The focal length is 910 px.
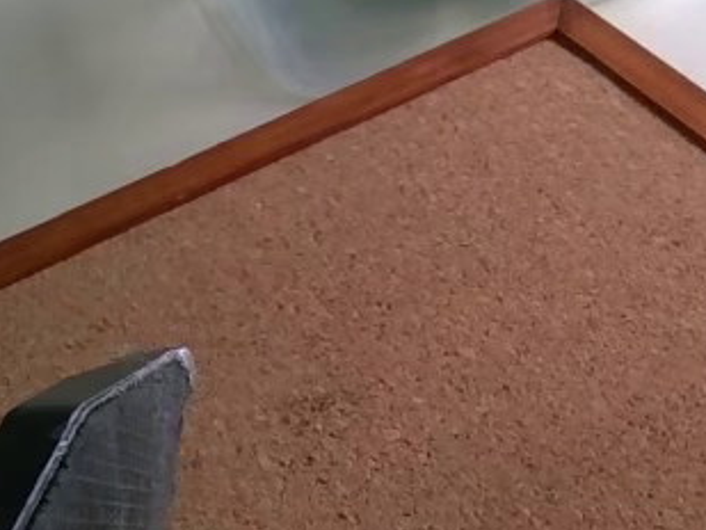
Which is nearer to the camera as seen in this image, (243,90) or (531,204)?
(531,204)

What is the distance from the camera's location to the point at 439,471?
0.220 metres

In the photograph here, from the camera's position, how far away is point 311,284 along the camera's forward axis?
0.266m

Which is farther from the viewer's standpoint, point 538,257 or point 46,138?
point 46,138

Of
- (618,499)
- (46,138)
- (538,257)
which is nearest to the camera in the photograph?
(618,499)

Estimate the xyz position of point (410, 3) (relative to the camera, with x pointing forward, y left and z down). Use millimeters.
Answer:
(324, -21, -92)

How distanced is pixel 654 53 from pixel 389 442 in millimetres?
183

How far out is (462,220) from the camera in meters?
0.277

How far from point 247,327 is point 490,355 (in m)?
0.069

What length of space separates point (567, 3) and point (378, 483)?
0.205 m

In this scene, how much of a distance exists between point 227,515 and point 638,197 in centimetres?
15.5

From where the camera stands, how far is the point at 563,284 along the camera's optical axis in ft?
0.837

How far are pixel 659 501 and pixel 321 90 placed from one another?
7.58 inches

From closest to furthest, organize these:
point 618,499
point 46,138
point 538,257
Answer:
point 618,499 < point 538,257 < point 46,138

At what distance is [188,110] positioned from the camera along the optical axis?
0.330 m

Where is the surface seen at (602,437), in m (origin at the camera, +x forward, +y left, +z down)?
(0.220, -0.063, 0.043)

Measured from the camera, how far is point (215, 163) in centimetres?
30.0

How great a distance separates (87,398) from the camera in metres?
0.079

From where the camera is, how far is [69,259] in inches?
11.24

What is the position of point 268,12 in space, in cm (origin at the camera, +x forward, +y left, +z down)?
(31.3, 2.8, -8.5)

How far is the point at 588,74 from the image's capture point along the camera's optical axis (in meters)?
0.316
